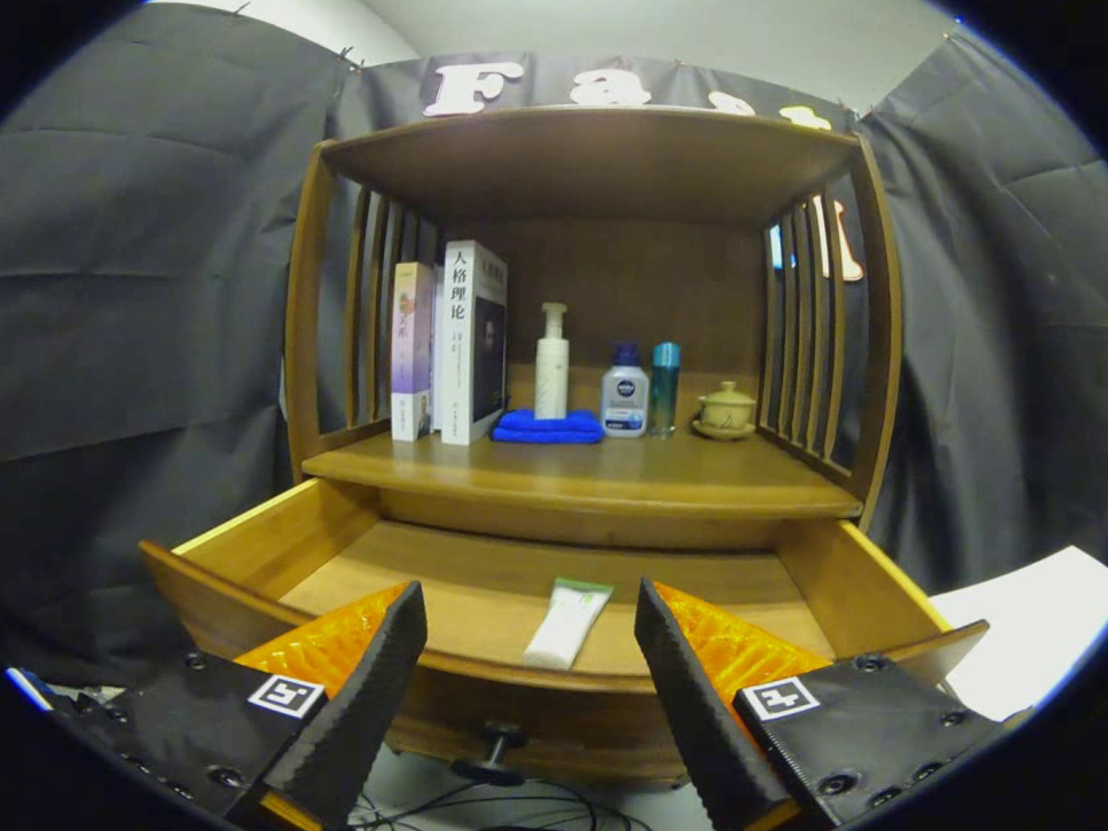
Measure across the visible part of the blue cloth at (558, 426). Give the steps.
Real span: about 12.2 cm
Edge pixels: (495, 426), (601, 426)
Span in pixels = 601 - 495 = 106 px
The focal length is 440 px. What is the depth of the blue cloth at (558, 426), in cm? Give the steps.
Depth = focal length * real span / span in pixels = 440 * 12.2 / 106 = 50.6 cm
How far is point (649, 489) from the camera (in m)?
0.345
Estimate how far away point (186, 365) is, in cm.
64.7
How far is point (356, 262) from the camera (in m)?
0.427
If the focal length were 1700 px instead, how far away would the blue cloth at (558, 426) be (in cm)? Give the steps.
Depth = focal length * real span / span in pixels = 1700 * 12.2 / 106 = 195.7 cm
